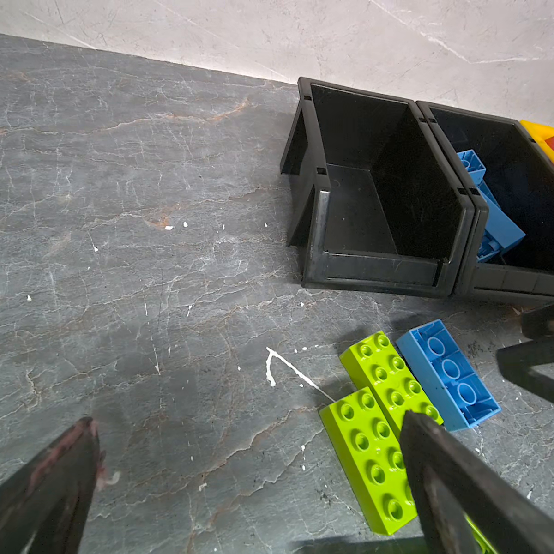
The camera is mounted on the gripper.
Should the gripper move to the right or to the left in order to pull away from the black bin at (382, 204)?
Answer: left
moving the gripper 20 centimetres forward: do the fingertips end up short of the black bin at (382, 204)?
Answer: yes
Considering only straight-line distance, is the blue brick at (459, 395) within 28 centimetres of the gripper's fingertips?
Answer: yes
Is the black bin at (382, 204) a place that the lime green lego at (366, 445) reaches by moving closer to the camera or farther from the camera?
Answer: farther
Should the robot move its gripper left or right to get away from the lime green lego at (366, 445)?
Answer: left
